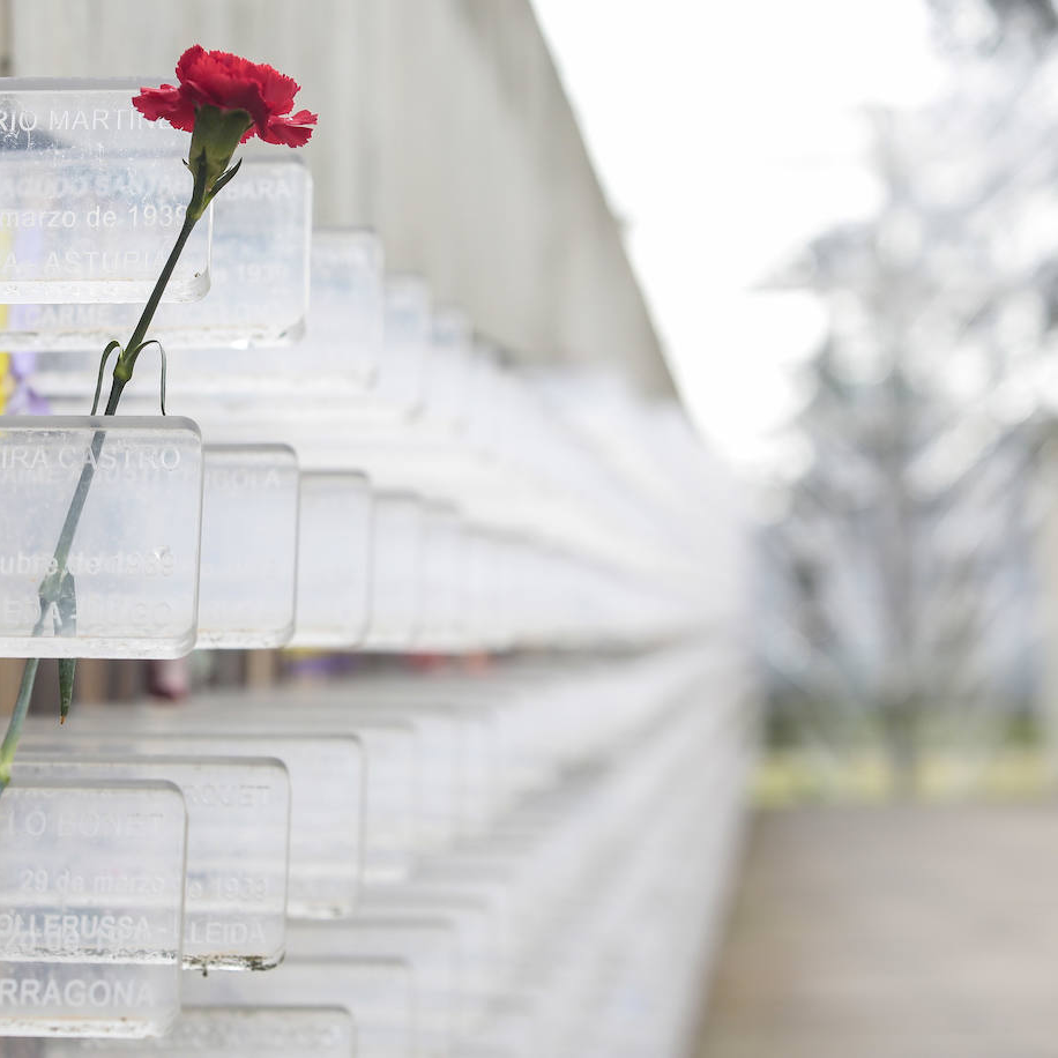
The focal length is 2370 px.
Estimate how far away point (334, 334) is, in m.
1.06
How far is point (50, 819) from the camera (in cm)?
87.6
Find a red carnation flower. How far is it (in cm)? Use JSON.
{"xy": [230, 96], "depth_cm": 81.2}
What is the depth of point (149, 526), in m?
0.85
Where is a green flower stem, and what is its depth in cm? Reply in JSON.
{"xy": [66, 543], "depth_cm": 84.6}
